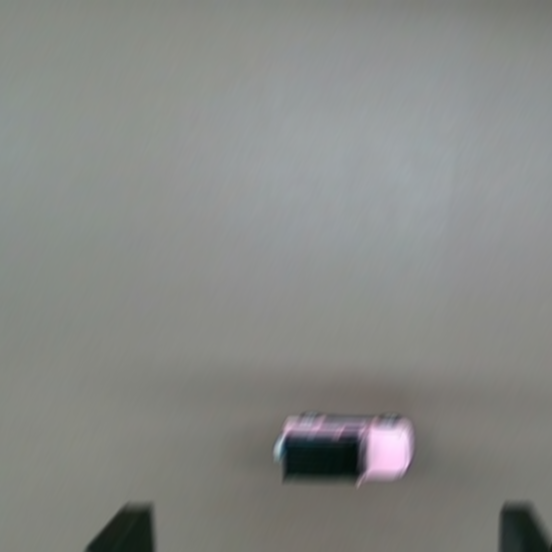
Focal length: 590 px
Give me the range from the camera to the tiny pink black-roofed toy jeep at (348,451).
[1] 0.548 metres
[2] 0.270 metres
[1] 0.548 metres

